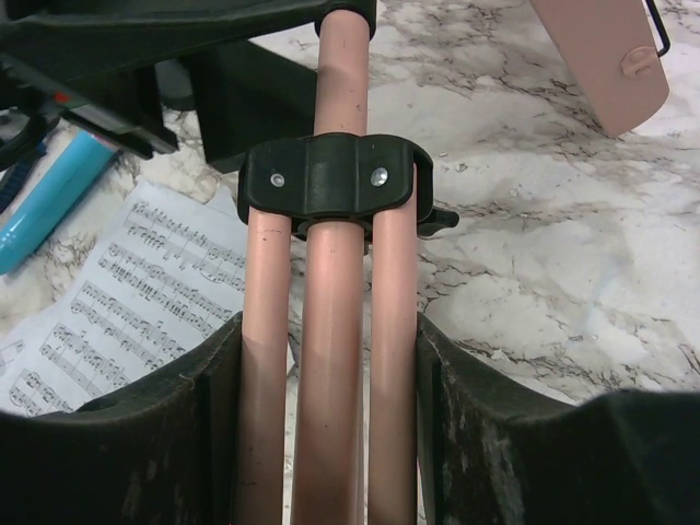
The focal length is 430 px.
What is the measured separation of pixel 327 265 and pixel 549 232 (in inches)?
7.57

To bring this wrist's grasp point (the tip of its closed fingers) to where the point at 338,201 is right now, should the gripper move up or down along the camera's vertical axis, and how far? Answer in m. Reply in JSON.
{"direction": "up", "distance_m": 0.038}

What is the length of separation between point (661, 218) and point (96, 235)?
1.485 ft

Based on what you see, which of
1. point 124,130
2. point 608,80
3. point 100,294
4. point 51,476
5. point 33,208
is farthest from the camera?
point 33,208

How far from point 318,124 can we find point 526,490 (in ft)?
0.410

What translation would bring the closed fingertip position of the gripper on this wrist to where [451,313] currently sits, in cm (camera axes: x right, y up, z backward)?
(6.7, -1.0, -12.0)

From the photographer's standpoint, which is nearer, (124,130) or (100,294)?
(124,130)

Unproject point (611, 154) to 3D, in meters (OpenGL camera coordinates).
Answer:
(0.167, 0.071, -0.273)

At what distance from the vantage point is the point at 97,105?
0.452 ft

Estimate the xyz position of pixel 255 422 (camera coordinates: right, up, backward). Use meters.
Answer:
(-0.026, -0.041, -0.112)

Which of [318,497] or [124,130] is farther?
[124,130]

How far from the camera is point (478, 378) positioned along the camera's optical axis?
0.087 meters

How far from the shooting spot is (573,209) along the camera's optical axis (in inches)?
10.57

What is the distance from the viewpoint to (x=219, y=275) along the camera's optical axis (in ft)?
1.089

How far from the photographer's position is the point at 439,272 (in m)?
0.282

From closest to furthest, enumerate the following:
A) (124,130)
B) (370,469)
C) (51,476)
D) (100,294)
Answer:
1. (51,476)
2. (370,469)
3. (124,130)
4. (100,294)

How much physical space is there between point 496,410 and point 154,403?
5.7cm

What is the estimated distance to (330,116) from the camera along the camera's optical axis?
0.476 feet

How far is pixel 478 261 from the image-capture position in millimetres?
276

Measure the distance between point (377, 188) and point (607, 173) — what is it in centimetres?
21.4

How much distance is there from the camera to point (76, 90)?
0.128m

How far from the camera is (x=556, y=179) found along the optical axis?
0.279 m

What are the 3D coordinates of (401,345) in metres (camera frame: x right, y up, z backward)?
(0.013, -0.022, -0.117)

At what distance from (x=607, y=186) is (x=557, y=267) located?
0.207ft

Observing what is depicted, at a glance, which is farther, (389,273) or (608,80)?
(608,80)

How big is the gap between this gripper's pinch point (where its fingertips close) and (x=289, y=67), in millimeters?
121

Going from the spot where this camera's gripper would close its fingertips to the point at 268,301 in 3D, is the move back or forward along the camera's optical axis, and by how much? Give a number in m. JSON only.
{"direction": "back", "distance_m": 0.028}
